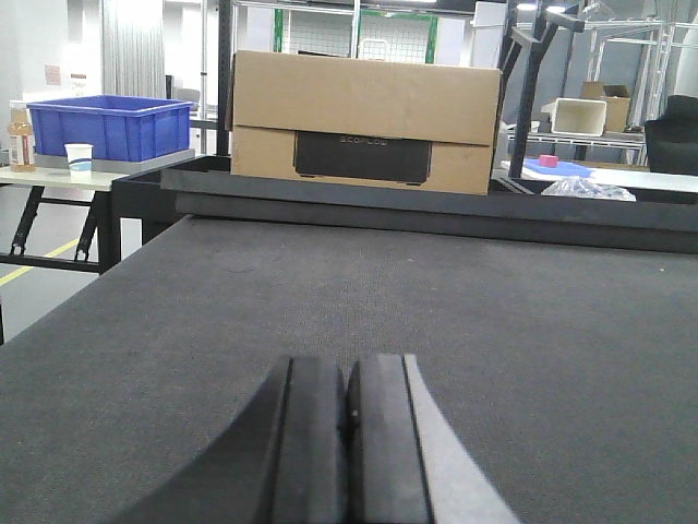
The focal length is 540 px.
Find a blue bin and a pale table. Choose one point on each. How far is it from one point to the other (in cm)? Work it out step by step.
Blue bin: pixel (110, 124), depth ~ 146.0 cm
Pale table: pixel (44, 174), depth ~ 142.1 cm
Difference in the image plane ~ 20.8 cm
Depth difference = 146.0 - 142.1 = 3.9 cm
Total distance = sqrt(difference in the image plane**2 + depth difference**2) = sqrt(20.8**2 + 3.9**2) = 21.2 cm
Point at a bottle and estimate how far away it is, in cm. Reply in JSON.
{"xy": [20, 135], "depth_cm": 140.0}
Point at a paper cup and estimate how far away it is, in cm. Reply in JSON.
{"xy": [80, 161], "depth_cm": 141.2}
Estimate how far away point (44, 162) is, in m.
1.486
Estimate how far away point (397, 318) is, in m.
0.594
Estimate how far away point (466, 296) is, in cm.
67.3
